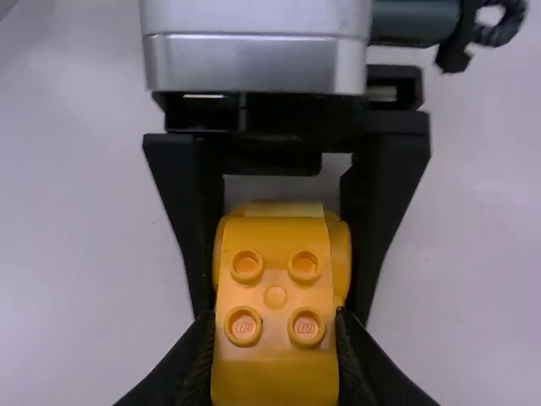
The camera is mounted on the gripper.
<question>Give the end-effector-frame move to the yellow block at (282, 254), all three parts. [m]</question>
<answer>Move 0.002 m to the right, 0.020 m up and 0.008 m forward.</answer>
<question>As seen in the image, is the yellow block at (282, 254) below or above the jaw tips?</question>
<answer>The yellow block at (282, 254) appears above the jaw tips in the image.</answer>
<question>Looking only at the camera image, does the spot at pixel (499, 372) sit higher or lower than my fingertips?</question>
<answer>In the camera image, the spot at pixel (499, 372) appears lower than the fingertips.</answer>
